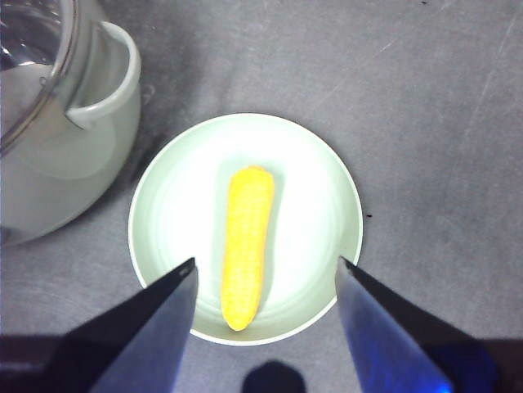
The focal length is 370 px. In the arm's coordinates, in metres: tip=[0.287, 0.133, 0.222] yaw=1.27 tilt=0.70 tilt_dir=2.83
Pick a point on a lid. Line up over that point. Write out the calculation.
Lid: at (35, 26)
Spot straight below the gripper: (264, 307)
Gap right in the picture ≈ -0.204 m
Gap up in the picture ≈ 0.229 m
Picture right, in the arm's axes = (cos(yaw), sin(yaw)) = (cos(1.27), sin(1.27)) = (0.296, 0.955)
Picture up, in the arm's axes = (-sin(yaw), cos(yaw)) = (-0.955, 0.296)
Move = gap right · picture right + gap up · picture up = -0.204 · (0.296, 0.955) + 0.229 · (-0.955, 0.296) = (-0.279, -0.127) m
Goal = tip + move = (0.287, 0.133) + (-0.279, -0.127) = (0.008, 0.006) m
Length of the move = √((-0.279)² + (-0.127)²) = 0.307 m
Already lined up (within 0.02 m)? 0.307 ≥ 0.02, so no
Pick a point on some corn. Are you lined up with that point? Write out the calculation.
Corn: at (251, 187)
Spot straight below the gripper: (264, 307)
Gap right in the picture ≈ -0.013 m
Gap up in the picture ≈ 0.092 m
Picture right, in the arm's axes = (cos(yaw), sin(yaw)) = (cos(1.27), sin(1.27)) = (0.296, 0.955)
Picture up, in the arm's axes = (-sin(yaw), cos(yaw)) = (-0.955, 0.296)
Move = gap right · picture right + gap up · picture up = -0.013 · (0.296, 0.955) + 0.092 · (-0.955, 0.296) = (-0.092, 0.015) m
Goal = tip + move = (0.287, 0.133) + (-0.092, 0.015) = (0.195, 0.148) m
Length of the move = √((-0.092)² + 0.015²) = 0.093 m
Lined up (within 0.02 m)? 0.093 ≥ 0.02, so no
